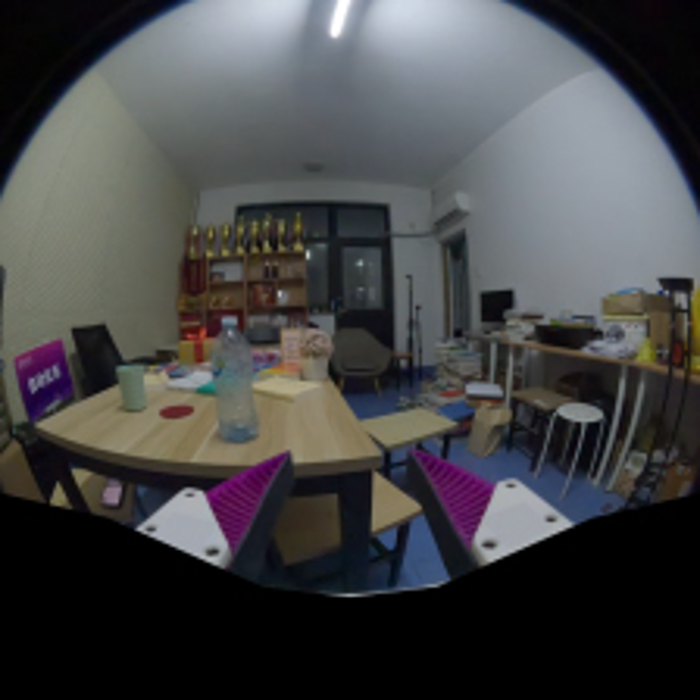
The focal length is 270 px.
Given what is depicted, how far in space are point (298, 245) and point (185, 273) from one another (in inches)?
64.91

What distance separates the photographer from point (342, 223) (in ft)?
12.630

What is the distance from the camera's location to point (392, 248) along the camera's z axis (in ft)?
13.129

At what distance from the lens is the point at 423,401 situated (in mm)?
2464

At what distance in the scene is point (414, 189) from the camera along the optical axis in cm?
390.4

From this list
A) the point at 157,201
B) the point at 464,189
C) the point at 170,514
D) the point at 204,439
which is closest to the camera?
the point at 170,514

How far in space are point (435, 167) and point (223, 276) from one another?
3382mm

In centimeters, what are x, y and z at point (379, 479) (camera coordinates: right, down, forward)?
(9.4, 44.3, 84.5)

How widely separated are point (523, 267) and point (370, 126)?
2178 millimetres

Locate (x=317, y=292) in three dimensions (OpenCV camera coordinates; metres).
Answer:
(-0.505, -0.823, 3.920)

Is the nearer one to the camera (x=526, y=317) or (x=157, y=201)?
(x=526, y=317)

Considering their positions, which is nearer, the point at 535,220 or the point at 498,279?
the point at 535,220

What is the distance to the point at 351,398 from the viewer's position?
3241mm

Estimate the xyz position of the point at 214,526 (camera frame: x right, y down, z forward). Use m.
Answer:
(-0.046, 0.060, 0.067)

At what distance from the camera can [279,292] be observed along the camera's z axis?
352.4 cm

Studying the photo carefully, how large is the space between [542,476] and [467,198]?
10.612ft

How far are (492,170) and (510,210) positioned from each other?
0.618 meters

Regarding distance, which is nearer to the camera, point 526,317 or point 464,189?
point 526,317

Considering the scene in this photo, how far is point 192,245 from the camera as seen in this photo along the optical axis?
3.157m

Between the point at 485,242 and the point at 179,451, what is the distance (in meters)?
3.316

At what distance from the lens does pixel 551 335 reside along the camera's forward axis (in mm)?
1503

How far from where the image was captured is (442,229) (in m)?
3.834

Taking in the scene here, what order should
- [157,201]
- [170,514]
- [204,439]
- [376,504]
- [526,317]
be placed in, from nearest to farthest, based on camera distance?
[170,514], [204,439], [376,504], [526,317], [157,201]
